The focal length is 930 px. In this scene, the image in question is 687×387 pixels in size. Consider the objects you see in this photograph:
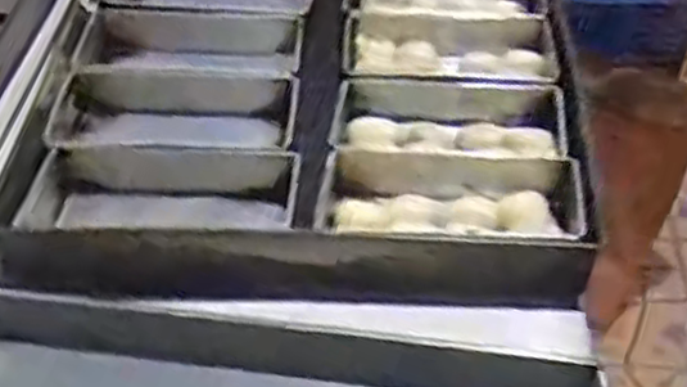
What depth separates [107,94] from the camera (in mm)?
877

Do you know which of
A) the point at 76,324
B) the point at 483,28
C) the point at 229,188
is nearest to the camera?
the point at 76,324

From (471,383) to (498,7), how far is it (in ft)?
1.471

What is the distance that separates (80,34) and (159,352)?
0.353 meters

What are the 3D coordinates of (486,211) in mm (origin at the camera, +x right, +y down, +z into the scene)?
(116, 15, 757)

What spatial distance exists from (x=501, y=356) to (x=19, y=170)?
41.1cm

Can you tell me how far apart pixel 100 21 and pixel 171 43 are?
0.068 meters

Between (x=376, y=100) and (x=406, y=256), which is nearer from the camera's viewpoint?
(x=406, y=256)

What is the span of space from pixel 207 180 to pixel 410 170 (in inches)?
6.70

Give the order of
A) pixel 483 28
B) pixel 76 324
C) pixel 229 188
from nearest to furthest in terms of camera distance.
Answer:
pixel 76 324 → pixel 229 188 → pixel 483 28

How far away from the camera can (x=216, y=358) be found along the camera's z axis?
2.221 ft

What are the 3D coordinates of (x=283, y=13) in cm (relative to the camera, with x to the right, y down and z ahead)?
(-5.9, -17.7, 92.4)

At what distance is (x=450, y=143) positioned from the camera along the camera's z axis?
0.811 meters

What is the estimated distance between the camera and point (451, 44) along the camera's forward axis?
93.4cm

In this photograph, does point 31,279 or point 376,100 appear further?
point 376,100

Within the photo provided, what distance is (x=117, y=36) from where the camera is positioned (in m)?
0.905

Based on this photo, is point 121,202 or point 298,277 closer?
point 298,277

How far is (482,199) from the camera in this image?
30.19 inches

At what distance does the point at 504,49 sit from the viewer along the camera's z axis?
91.2 centimetres

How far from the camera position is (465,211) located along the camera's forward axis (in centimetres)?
75.7

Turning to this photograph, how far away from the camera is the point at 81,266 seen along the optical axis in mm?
719

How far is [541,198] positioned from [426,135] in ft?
0.397

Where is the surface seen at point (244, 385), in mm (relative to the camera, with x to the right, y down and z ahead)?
(-71, 139, 682)
